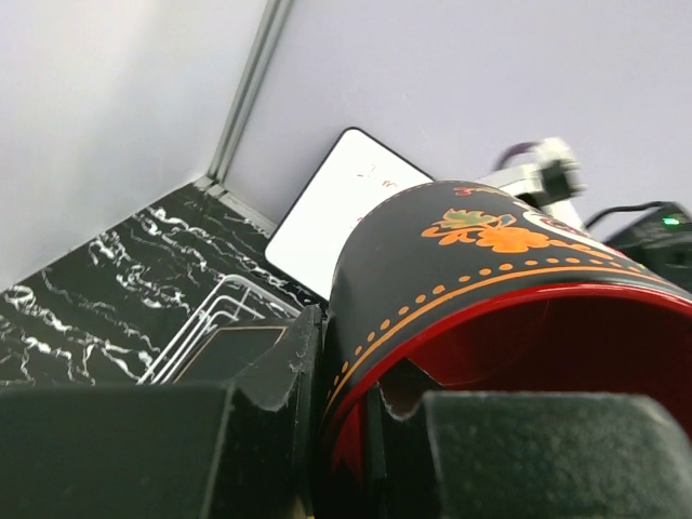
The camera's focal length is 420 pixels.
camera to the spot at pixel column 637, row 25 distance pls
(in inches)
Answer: approximately 23 inches
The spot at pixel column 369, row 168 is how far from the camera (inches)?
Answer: approximately 30 inches
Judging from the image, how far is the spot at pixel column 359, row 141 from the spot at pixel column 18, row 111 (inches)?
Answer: approximately 20 inches
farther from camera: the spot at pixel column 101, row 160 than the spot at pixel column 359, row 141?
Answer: no
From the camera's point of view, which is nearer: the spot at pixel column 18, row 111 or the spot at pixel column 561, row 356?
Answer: the spot at pixel column 561, row 356
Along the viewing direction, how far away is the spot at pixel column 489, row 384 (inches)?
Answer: approximately 6 inches
